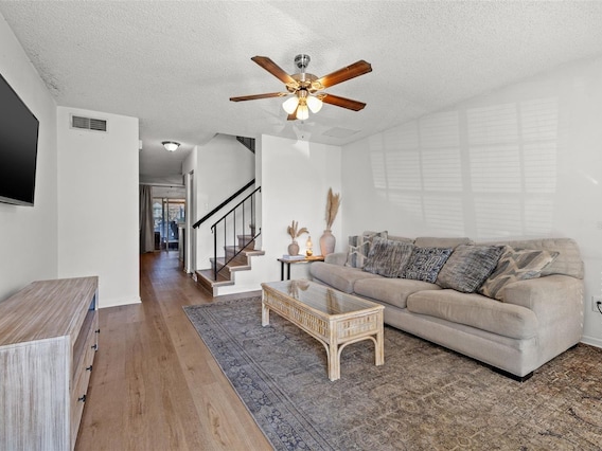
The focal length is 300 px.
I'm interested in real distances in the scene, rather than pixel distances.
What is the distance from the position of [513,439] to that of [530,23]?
263cm

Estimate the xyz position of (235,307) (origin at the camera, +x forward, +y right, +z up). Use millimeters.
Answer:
(3656, -804, -1010)

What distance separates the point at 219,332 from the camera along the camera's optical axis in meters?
2.86

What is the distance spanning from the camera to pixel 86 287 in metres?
2.24

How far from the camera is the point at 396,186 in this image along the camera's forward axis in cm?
436

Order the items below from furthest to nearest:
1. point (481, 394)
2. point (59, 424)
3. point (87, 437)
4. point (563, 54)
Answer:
point (563, 54), point (481, 394), point (87, 437), point (59, 424)

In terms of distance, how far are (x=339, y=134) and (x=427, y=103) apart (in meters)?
1.54

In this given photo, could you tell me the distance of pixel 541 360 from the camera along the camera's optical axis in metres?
2.15

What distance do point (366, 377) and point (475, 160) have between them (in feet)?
8.76

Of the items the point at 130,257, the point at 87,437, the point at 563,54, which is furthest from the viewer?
the point at 130,257

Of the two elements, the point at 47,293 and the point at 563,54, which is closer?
the point at 47,293

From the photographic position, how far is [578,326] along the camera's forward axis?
8.19 feet

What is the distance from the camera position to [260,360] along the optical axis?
2.31 meters

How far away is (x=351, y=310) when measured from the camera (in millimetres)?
2220

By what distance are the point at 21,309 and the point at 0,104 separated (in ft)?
3.70

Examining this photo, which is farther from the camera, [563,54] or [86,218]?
[86,218]

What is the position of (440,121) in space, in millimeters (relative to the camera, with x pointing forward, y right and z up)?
(3742, 1728, 1297)

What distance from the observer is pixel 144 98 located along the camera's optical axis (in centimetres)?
330

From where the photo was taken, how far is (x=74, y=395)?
1.38 metres

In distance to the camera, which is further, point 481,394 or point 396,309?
point 396,309

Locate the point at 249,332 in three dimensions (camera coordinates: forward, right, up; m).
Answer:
(2.86, -0.50, -1.03)

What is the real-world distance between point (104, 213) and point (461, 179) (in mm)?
4365

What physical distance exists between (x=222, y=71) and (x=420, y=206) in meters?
2.90
